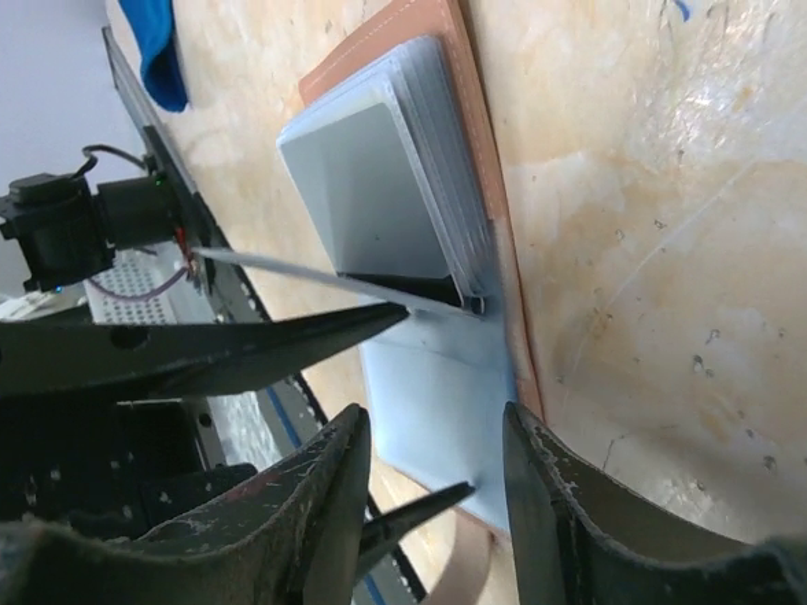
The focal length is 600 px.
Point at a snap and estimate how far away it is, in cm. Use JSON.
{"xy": [446, 590], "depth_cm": 21.4}
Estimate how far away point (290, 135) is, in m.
0.193
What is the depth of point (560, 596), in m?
0.077
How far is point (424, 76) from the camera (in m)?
0.139
